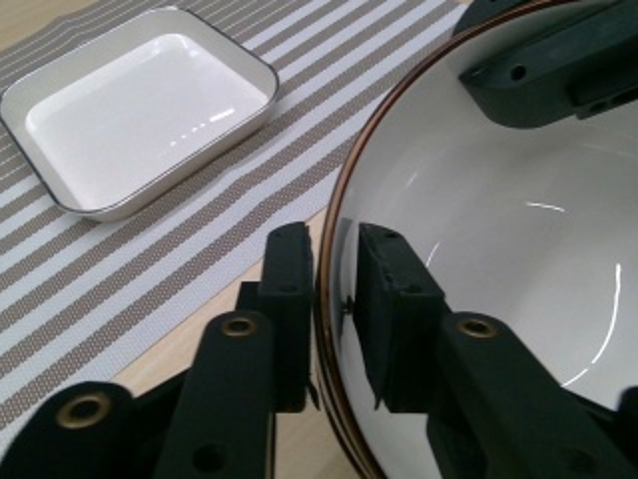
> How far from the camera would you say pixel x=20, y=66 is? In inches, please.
12.8 in or so.
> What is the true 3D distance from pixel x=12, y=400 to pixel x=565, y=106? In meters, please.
~0.238 m
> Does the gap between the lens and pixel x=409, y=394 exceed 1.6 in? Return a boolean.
True
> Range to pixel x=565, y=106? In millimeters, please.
It's 91 mm away.
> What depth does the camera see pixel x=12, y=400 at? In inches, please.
Its depth is about 7.5 in.
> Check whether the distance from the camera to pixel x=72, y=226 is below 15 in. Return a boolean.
True
